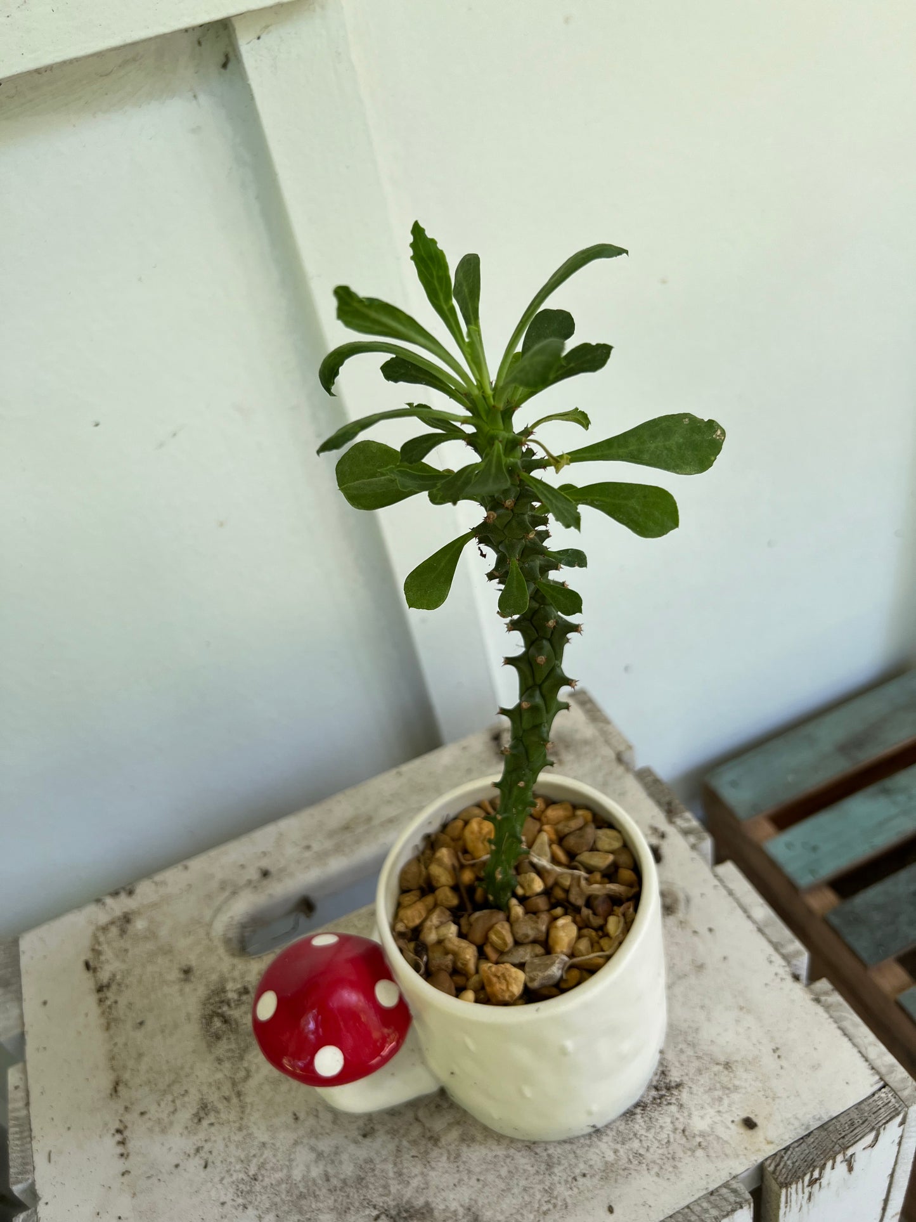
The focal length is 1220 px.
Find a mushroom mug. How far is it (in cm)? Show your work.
Pixel: (461, 1037)
Edges: (251, 1018), (662, 1007)
Span in pixels = √((662 − 251)² + (1018 − 1007)²) = 411 px
True span ≈ 11.6 cm
Distance from the camera = focal length × true span / span in pixels = 1220 × 11.6 / 411 = 34.4 cm
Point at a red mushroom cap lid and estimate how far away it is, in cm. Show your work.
Pixel: (329, 1009)
Edges: (267, 1059), (387, 964)
Span in pixels = √((387 − 267)² + (1059 − 964)²) = 153 px
True span ≈ 4.3 cm
Distance from the camera = focal length × true span / span in pixels = 1220 × 4.3 / 153 = 34.3 cm
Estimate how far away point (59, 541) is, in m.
0.436
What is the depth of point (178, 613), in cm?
47.1
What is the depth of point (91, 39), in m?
0.339
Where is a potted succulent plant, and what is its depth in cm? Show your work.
Pixel: (497, 847)
Edges: (479, 260), (485, 1122)
Span in pixels = √((485 − 479)² + (1122 − 260)²) = 862 px
True span ≈ 24.0 cm
Distance from the camera = focal length × true span / span in pixels = 1220 × 24.0 / 862 = 34.0 cm
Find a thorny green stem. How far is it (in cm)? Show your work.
Pixel: (530, 672)
Edges: (504, 907), (530, 493)
Span in pixels = √((530 − 504)² + (907 − 493)²) = 415 px
True span ≈ 11.0 cm
Distance from the camera = focal length × true span / span in pixels = 1220 × 11.0 / 415 = 32.3 cm
